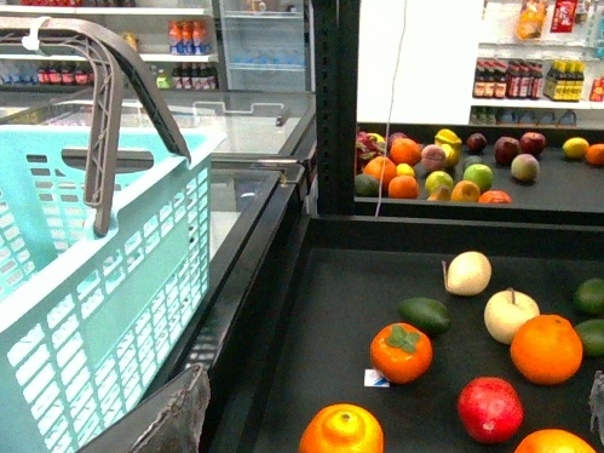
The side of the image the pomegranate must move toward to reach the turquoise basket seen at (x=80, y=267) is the left.
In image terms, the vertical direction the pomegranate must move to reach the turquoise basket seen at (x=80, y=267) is up.
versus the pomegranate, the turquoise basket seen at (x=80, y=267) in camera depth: closer
